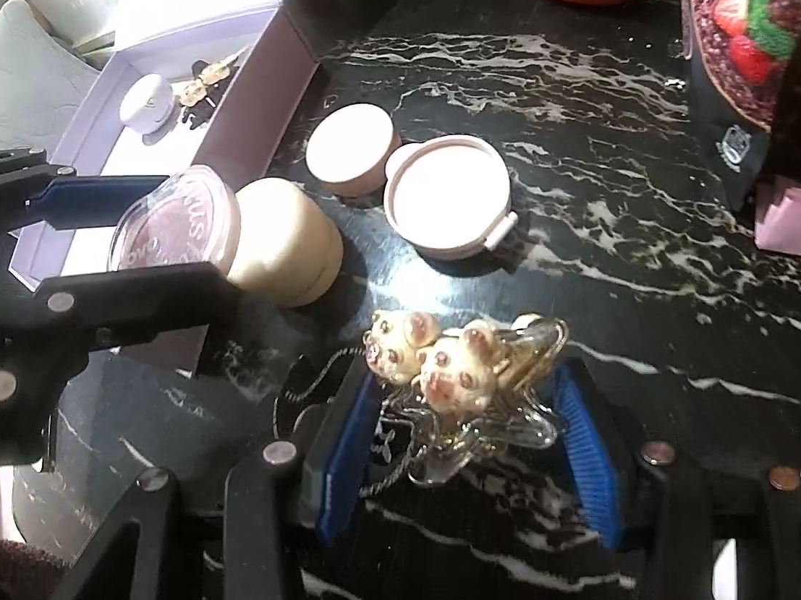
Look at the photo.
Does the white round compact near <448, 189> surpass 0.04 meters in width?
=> yes
